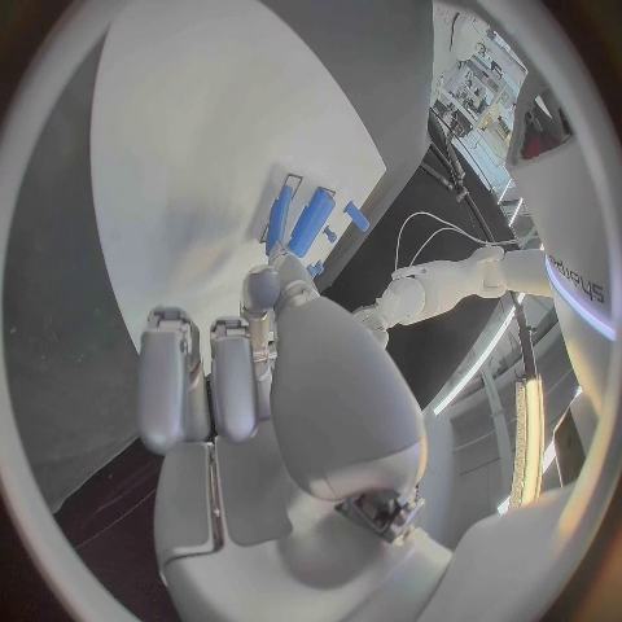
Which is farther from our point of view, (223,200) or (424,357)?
(424,357)

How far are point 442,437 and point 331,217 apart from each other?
2935mm

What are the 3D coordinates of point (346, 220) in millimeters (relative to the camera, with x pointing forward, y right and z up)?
(315, 81, 138)

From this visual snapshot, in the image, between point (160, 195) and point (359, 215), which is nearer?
point (160, 195)

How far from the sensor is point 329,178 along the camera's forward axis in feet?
0.567

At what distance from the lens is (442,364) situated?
0.899 metres

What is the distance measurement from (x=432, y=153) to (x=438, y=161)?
0.038 metres

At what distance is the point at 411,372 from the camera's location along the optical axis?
3.275 feet

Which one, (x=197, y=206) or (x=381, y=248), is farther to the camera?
(x=381, y=248)

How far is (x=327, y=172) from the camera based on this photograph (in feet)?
0.534

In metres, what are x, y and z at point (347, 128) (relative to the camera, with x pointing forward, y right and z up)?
(0.130, 0.041, 0.139)

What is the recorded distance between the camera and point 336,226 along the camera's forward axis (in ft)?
0.947

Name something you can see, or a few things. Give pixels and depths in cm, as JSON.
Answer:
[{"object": "block", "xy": [311, 219], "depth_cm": 15.6}]

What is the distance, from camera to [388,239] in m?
0.667

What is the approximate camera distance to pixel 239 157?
0.282 feet

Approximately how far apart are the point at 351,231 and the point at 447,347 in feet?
3.068

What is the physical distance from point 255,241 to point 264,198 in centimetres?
4.0

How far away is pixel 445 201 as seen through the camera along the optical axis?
0.518 m
